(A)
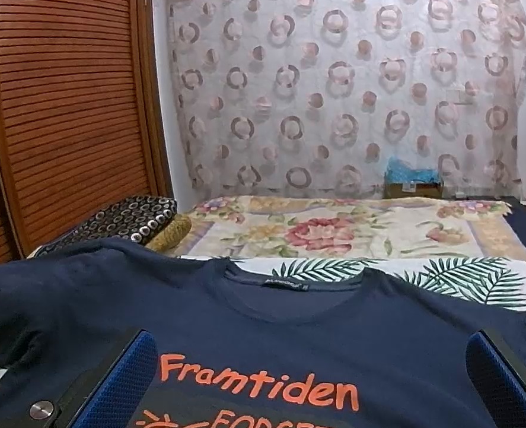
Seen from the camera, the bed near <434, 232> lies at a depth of 4ft.
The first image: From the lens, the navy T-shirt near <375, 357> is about 1ft away.
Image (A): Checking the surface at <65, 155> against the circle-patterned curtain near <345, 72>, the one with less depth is the surface at <65, 155>.
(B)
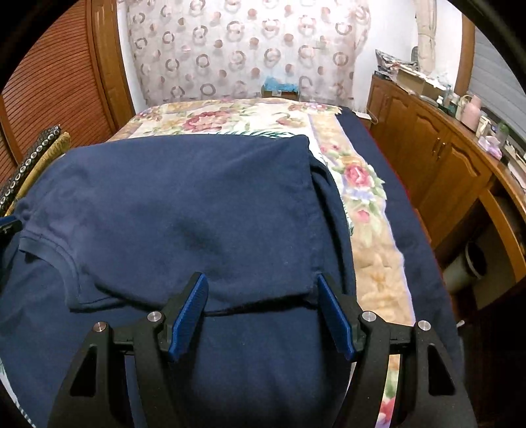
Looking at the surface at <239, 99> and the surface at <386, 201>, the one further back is the surface at <239, 99>.
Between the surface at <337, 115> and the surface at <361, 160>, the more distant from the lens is the surface at <337, 115>.
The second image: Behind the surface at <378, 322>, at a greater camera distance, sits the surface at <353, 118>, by 3ft.
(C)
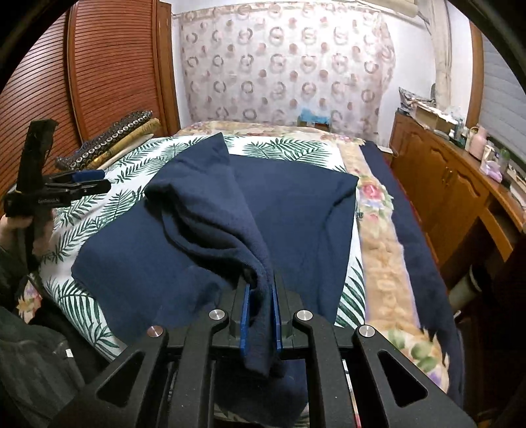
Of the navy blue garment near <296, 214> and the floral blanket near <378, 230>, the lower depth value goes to the navy blue garment.
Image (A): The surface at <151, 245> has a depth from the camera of 2ft.
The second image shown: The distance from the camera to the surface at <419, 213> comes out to 3ft.
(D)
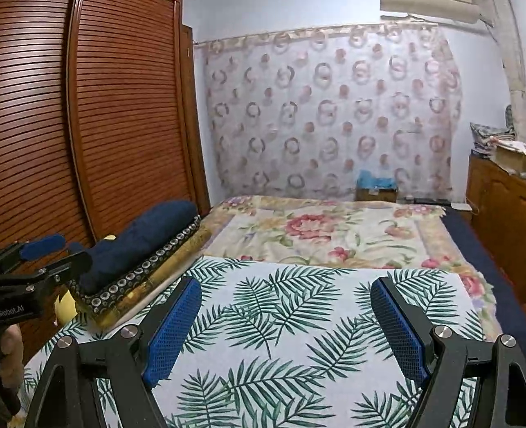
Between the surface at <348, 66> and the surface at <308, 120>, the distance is 2ft.
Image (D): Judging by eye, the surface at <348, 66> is 5ft from the camera.
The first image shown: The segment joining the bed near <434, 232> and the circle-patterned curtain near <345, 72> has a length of 4ft.
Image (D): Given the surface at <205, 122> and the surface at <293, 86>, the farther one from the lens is the surface at <205, 122>.
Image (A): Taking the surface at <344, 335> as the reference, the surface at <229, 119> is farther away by 6ft.
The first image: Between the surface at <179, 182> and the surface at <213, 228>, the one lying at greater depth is the surface at <179, 182>.
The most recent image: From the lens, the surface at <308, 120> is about 6ft away.
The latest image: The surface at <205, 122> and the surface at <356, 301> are 7ft apart.
